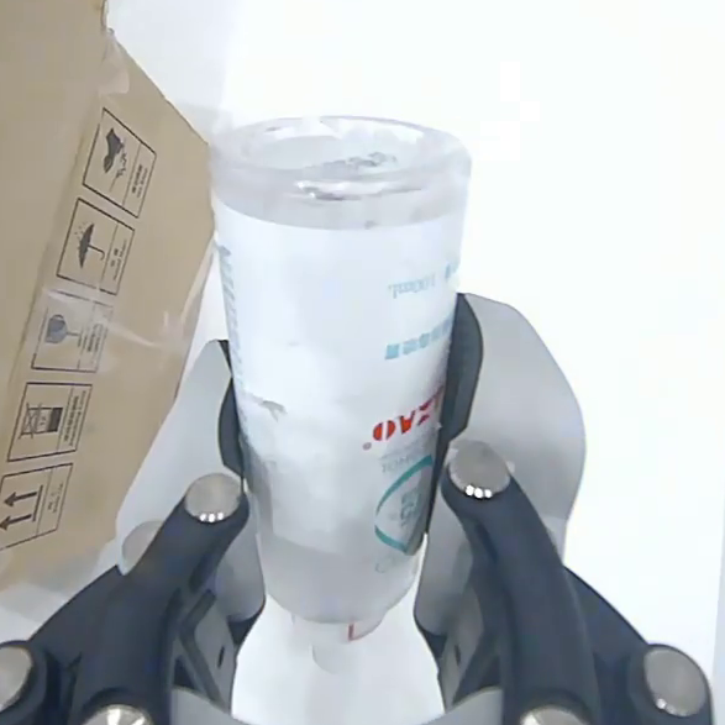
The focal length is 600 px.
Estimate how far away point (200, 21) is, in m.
0.409
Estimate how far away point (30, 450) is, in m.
0.236
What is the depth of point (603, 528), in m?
0.347
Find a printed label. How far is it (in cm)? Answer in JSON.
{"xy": [334, 283], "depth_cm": 8.3}
